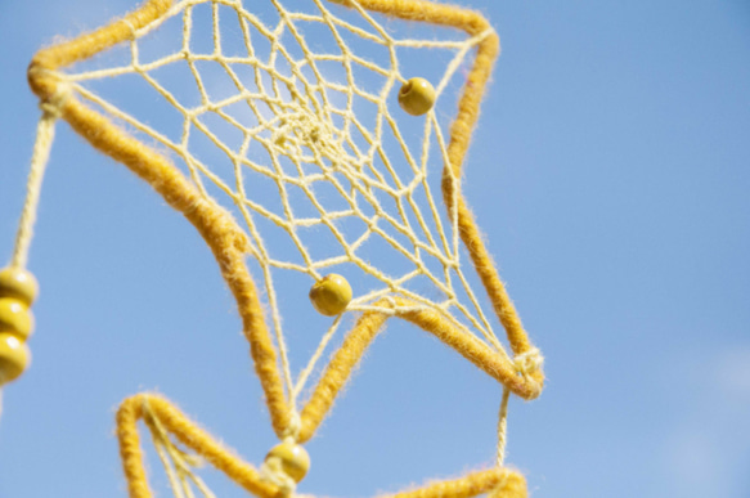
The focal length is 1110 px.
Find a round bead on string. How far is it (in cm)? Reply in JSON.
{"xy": [291, 460], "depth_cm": 25.8}
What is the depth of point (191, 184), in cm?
27.1
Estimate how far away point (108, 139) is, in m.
0.258
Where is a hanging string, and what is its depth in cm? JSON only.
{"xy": [36, 178], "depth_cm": 23.5}
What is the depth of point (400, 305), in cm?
31.1
